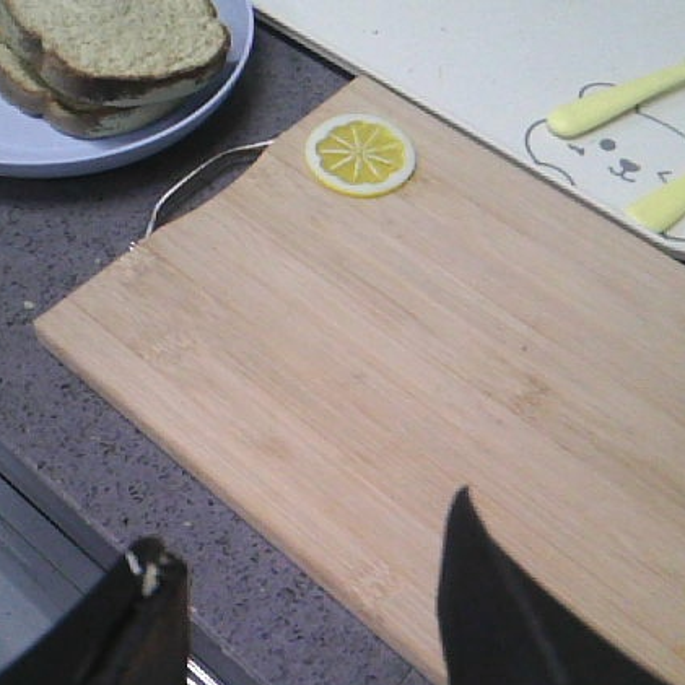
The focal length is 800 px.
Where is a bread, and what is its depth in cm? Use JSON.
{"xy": [108, 52], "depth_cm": 40.1}
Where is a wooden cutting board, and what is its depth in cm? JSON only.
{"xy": [347, 358], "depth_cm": 35.7}
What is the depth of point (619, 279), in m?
0.39
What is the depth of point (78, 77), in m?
0.39
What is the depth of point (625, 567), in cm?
31.1
